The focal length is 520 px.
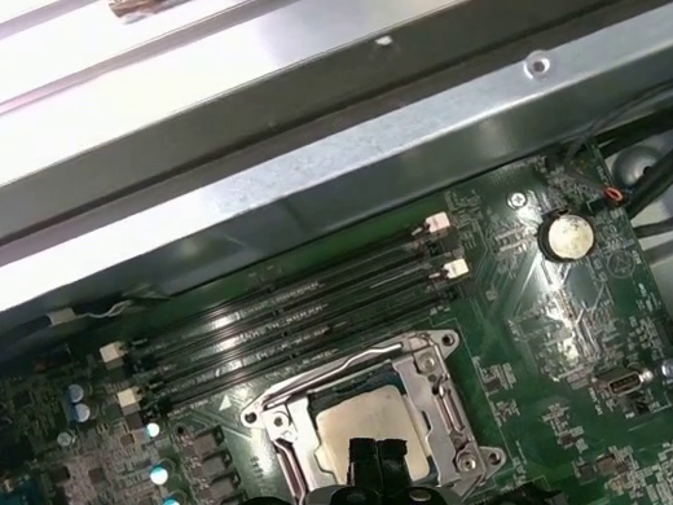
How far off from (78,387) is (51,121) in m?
0.138

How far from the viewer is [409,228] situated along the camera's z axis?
0.226m

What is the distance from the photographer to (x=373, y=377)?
223 mm

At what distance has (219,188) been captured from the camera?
3.27 inches

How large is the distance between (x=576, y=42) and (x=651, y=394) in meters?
0.198

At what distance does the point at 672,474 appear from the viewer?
0.722 ft

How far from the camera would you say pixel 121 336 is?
230 mm

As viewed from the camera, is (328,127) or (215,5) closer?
(328,127)

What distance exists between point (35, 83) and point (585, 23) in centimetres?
27.4

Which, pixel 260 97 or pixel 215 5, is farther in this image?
pixel 215 5

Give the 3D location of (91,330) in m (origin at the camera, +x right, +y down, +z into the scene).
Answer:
(-0.111, 0.036, 0.233)

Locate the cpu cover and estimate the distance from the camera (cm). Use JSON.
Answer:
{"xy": [277, 429], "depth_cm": 22.2}

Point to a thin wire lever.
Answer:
[373, 351]

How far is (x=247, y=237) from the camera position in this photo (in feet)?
0.575

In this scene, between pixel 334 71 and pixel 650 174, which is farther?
pixel 650 174

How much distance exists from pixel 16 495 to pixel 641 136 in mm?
330

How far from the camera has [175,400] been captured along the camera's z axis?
22.7cm

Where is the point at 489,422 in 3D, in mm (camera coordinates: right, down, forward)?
(68, 75, 224)

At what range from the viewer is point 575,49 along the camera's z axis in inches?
3.25
